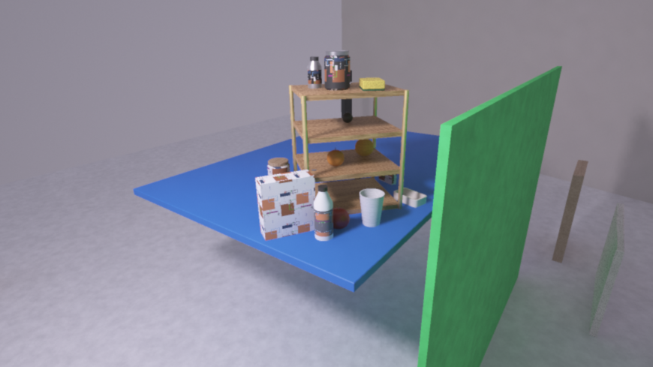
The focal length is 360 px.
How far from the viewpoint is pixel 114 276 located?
2.413 metres

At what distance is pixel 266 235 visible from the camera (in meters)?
1.135

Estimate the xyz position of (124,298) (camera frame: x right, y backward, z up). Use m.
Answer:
(-1.226, -2.203, -0.699)

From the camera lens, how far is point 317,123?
4.533 ft

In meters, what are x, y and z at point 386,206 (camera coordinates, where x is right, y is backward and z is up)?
(0.222, -1.327, -0.085)

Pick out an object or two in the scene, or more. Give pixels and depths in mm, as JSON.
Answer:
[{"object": "bottle", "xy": [314, 73], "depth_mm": 1259}, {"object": "tray", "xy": [411, 194], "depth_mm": 1426}, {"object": "jar", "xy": [337, 70], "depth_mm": 1184}]

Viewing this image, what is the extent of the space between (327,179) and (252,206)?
34.0 centimetres

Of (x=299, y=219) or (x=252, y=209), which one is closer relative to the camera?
(x=299, y=219)

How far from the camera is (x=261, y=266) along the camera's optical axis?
2.490 m

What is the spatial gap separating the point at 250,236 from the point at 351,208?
0.374m

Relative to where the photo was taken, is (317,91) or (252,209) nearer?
(317,91)

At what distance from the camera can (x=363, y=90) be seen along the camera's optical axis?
117.9cm

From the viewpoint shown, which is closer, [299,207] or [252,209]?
[299,207]

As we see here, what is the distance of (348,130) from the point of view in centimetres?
126.7

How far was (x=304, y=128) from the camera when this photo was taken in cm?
114.7

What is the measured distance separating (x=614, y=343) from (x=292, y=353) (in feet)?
5.261

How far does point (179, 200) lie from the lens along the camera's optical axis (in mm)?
1450

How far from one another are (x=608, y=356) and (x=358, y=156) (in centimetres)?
156.6
